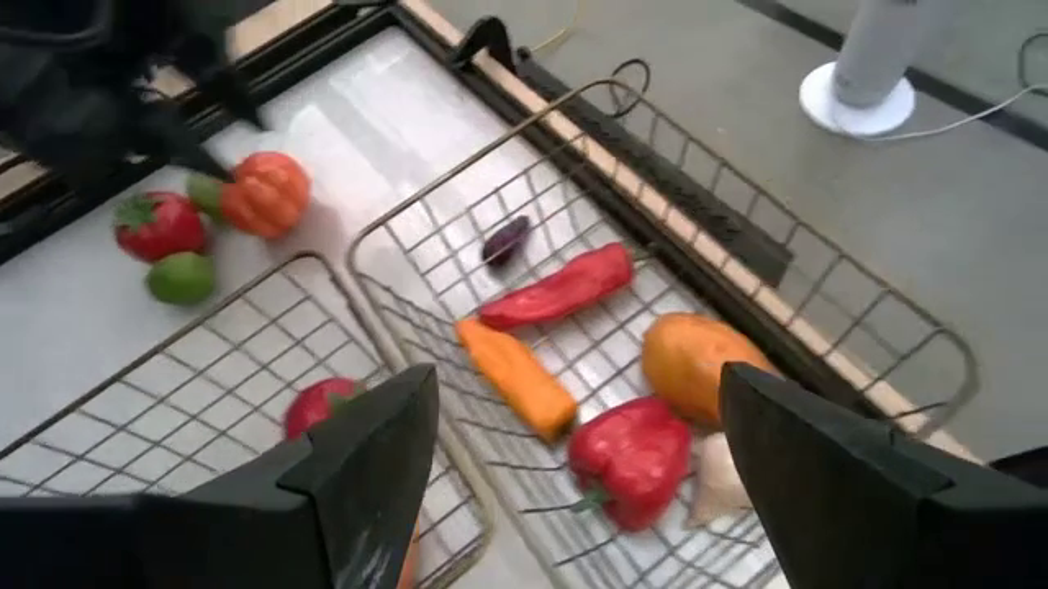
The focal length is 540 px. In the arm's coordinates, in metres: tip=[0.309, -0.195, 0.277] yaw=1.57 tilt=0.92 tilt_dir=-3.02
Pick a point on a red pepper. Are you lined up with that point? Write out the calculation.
Red pepper: pixel (595, 275)
Spot straight below the gripper: (617, 550)
Offset right in the picture ≈ -0.001 m
Offset up in the picture ≈ 0.183 m
Picture right, in the arm's axes = (cos(yaw), sin(yaw)) = (cos(1.57), sin(1.57)) = (0.001, 1.000)
Picture up, in the arm's axes = (-sin(yaw), cos(yaw)) = (-1.000, 0.001)
Move = offset right × picture right + offset up × picture up = -0.001 × (0.001, 1.000) + 0.183 × (-1.000, 0.001) = (-0.183, -0.001) m
Goal = tip + move = (0.309, -0.195) + (-0.183, -0.001) = (0.126, -0.196) m
Length of the move = √((-0.183)² + (-0.001)²) = 0.183 m
Lined up (within 0.02 m)? 0.183 ≥ 0.02, so no
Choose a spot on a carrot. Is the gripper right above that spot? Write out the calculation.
Carrot: pixel (541, 401)
Spot straight below the gripper: (617, 550)
Offset right in the picture ≈ -0.044 m
Offset up in the picture ≈ 0.090 m
Picture right, in the arm's axes = (cos(yaw), sin(yaw)) = (cos(1.57), sin(1.57)) = (0.001, 1.000)
Picture up, in the arm's axes = (-sin(yaw), cos(yaw)) = (-1.000, 0.001)
Move = offset right × picture right + offset up × picture up = -0.044 × (0.001, 1.000) + 0.090 × (-1.000, 0.001) = (-0.090, -0.044) m
Goal = tip + move = (0.309, -0.195) + (-0.090, -0.044) = (0.219, -0.239) m
Length of the move = √((-0.090)² + (-0.044)²) = 0.100 m
Lined up (within 0.02 m)? 0.100 ≥ 0.02, so no
